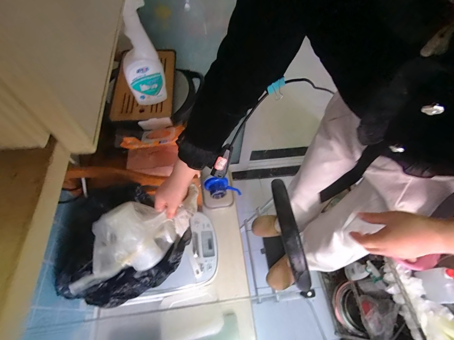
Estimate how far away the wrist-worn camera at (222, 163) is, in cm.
46.9
